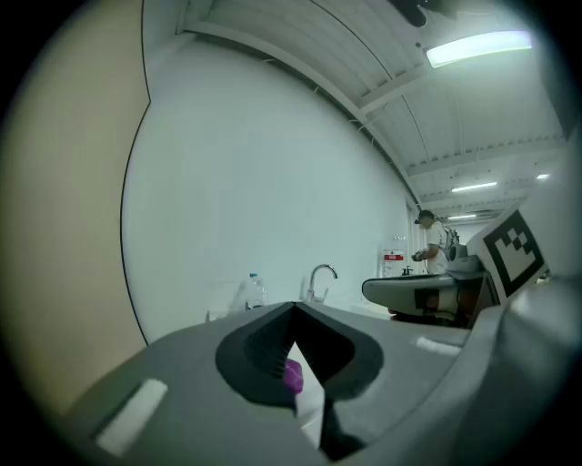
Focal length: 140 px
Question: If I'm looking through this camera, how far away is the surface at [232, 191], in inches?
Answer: Around 23.4 inches

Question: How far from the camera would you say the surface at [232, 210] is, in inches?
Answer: Around 23.2 inches

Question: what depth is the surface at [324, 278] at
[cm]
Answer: Around 86.1 centimetres

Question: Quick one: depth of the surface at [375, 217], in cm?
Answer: Around 136.6 centimetres

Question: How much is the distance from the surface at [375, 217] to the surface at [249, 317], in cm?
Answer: Around 160.6 centimetres

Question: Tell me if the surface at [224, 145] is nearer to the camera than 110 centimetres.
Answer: Yes

